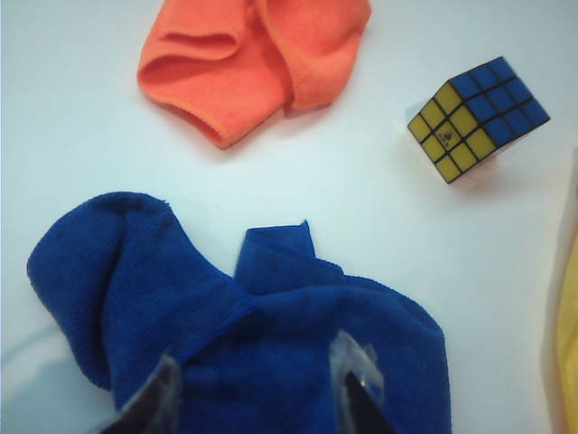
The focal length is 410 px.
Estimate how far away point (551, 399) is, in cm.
27.8
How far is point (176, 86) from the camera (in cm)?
28.0
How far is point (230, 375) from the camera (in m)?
0.210
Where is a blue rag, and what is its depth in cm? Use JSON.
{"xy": [262, 334], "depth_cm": 22.3}
